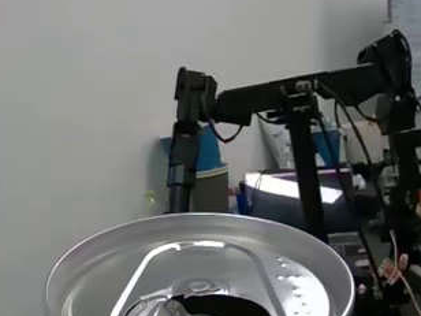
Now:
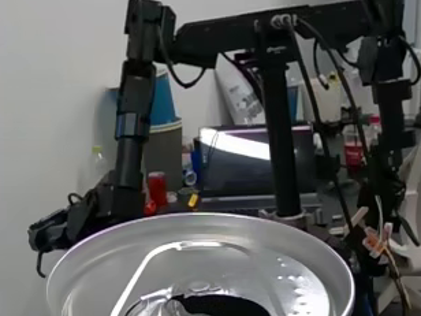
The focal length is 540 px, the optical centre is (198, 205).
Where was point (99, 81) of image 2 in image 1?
[151, 132]
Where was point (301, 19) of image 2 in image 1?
[321, 83]
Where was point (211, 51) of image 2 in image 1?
[246, 112]
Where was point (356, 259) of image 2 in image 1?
[378, 287]
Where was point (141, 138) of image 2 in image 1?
[189, 186]
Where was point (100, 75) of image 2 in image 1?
[152, 126]
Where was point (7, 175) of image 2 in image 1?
[69, 218]
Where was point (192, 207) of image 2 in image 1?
hidden
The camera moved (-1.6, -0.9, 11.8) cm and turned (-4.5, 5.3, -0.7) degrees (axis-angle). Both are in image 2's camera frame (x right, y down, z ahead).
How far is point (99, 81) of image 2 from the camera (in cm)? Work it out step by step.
Same point in image 1: (151, 132)
Lens distortion: small
With the camera's turn undone = (151, 132) rotated by (4.5, -5.3, 0.7) degrees = (100, 86)
Disparity in y = 86 - 81 = 5 px, too small to triangulate
Estimated depth ≈ 176.1 cm
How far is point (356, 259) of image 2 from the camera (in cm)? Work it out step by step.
Same point in image 1: (378, 287)
Lens distortion: small
With the camera's turn undone = (378, 287) rotated by (4.5, -5.3, 0.7) degrees = (322, 244)
Disparity in x = 322 - 356 = -34 px
Pixels from centre = 322 - 198 = 124 px
Depth = (focal length × move right - pixels from centre × move ahead) / disparity = (540 × (-1.6) - 124 × 11.8) / (-34) = (-864 - 1463.2) / (-34) = -2327.2 / (-34) = 68.4 cm
